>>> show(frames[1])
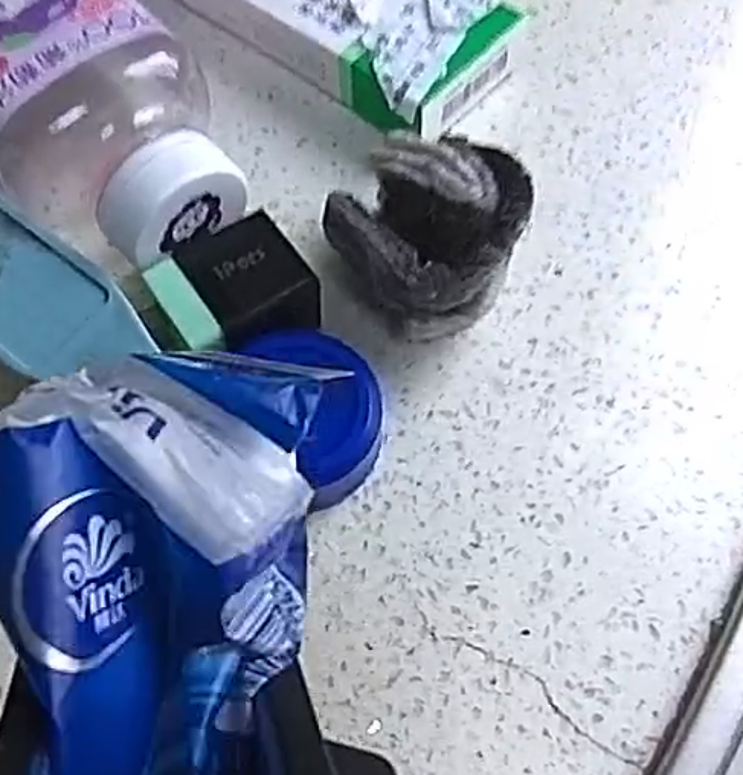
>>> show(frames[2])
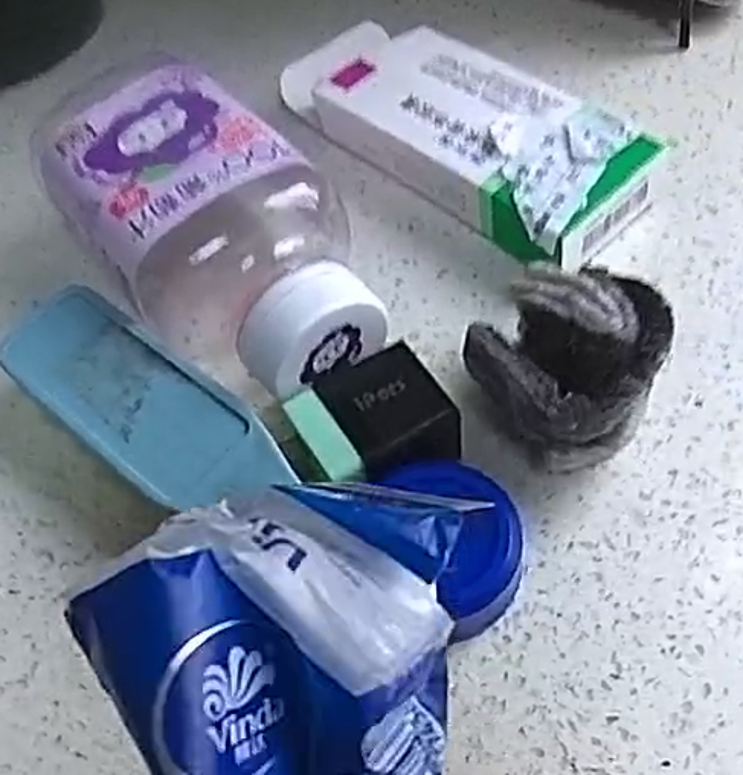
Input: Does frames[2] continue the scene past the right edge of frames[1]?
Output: no
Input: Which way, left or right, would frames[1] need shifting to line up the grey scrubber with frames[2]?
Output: right
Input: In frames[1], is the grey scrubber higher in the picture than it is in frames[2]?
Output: yes
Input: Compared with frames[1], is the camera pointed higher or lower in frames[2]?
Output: higher
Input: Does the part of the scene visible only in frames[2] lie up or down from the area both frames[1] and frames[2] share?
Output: up
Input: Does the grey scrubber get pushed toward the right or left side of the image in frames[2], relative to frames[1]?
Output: right
